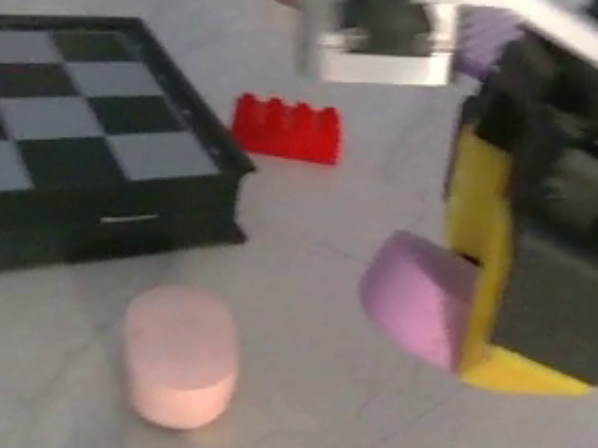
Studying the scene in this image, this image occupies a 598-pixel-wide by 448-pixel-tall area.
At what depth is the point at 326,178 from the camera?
48.1 cm

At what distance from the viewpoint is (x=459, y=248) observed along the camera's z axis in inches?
10.67

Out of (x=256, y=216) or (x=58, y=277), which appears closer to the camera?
(x=58, y=277)

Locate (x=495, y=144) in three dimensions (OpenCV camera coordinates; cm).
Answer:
(6.2, -2.5, 25.7)

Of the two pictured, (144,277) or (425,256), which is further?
(144,277)

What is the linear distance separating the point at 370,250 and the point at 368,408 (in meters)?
0.115

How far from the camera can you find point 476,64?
28.67 inches

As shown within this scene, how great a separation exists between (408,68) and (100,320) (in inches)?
7.79

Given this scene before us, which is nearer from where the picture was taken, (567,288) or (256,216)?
(567,288)

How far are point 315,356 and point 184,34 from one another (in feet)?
1.137

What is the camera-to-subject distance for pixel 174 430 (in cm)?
30.4

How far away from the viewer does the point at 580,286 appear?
0.198m

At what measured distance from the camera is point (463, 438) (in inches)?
12.61

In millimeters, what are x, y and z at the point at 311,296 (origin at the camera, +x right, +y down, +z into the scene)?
(6, 34, 384)

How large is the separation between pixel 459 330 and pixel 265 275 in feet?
0.555

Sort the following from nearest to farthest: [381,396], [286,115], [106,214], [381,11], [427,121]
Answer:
[381,11]
[381,396]
[106,214]
[286,115]
[427,121]

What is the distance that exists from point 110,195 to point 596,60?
22.8 cm

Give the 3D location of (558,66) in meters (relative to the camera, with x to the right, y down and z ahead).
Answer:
(0.065, -0.039, 0.205)

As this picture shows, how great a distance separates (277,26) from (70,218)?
35.5 centimetres

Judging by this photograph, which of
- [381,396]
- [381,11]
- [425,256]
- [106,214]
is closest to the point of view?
[381,11]

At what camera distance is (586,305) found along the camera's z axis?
7.93 inches

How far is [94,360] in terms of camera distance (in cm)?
32.9

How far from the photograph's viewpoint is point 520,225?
0.196m
